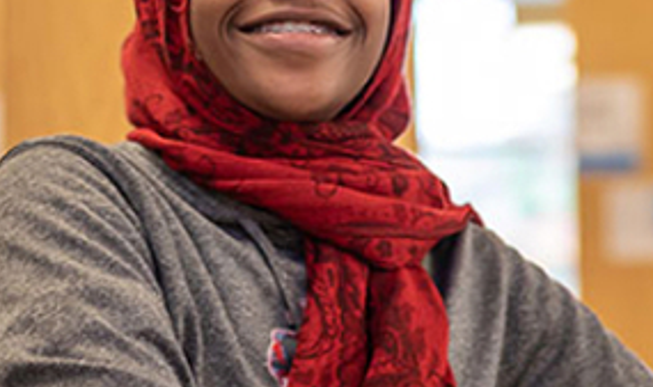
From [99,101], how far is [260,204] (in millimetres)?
1031

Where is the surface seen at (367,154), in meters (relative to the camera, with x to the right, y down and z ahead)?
(0.04, -0.04, 1.60)

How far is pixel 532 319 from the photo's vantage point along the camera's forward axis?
1.64 m

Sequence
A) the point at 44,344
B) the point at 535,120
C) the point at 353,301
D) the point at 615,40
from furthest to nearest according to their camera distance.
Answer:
the point at 535,120 > the point at 615,40 > the point at 353,301 > the point at 44,344

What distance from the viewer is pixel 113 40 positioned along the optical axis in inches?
97.4

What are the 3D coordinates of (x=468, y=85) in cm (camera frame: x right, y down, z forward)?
(91, -69, 958)

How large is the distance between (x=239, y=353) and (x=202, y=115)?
0.97 feet

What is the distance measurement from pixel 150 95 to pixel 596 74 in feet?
13.7

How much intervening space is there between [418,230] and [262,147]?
184mm

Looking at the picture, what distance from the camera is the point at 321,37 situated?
156cm

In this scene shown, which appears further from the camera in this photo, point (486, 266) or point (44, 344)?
point (486, 266)

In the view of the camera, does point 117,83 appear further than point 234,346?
Yes

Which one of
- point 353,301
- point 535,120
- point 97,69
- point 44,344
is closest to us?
point 44,344

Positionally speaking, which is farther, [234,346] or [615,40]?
[615,40]

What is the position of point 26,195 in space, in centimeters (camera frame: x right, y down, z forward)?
(-27, 0, 136)

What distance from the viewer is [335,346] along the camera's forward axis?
1.42 m

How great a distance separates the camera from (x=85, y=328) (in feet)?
4.04

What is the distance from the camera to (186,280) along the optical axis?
141 cm

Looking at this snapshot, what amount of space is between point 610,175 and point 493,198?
410 cm

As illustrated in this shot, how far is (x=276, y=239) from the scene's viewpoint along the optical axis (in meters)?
1.51

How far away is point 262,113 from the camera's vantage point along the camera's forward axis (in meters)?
1.58

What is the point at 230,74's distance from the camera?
61.5 inches

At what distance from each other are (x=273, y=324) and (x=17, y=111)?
1159 mm
